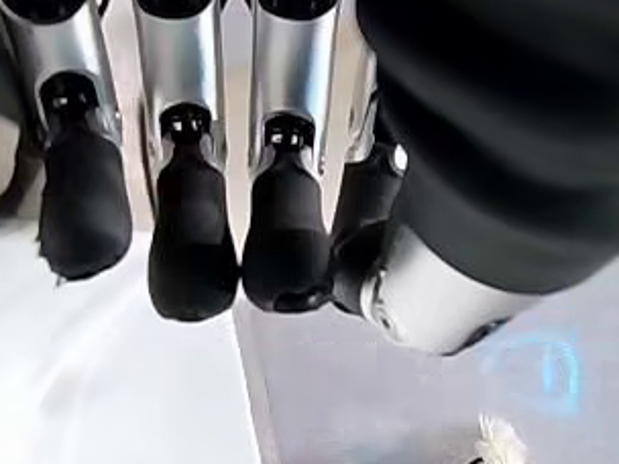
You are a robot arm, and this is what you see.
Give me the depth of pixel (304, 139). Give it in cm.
13.4 centimetres
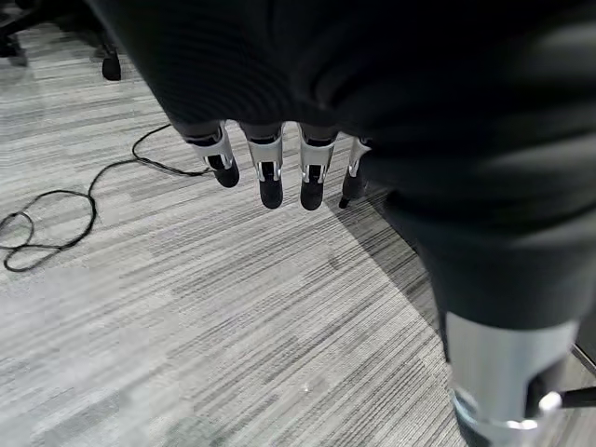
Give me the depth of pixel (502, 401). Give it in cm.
7.1 centimetres
